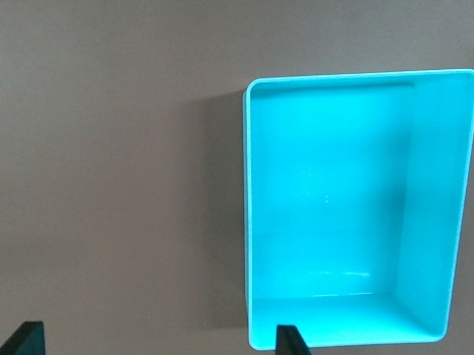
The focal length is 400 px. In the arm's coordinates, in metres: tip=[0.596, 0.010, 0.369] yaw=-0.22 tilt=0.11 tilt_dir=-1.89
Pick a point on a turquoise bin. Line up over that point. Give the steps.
Turquoise bin: pixel (459, 198)
Going straight down, the gripper lands at: (181, 172)
Offset right in the picture ≈ 0.309 m
Offset up in the picture ≈ -0.013 m
Picture right, in the arm's axes = (cos(yaw), sin(yaw)) = (cos(-0.22), sin(-0.22)) = (0.976, -0.218)
Picture up, in the arm's axes = (-sin(yaw), cos(yaw)) = (0.218, 0.976)
Move = offset right × picture right + offset up × picture up = 0.309 × (0.976, -0.218) + (-0.013) × (0.218, 0.976) = (0.299, -0.080) m
Goal = tip + move = (0.596, 0.010) + (0.299, -0.080) = (0.895, -0.070) m
Distance to move = √(0.299² + (-0.080)²) = 0.310 m
Already lined up (within 0.02 m)? 0.310 ≥ 0.02, so no
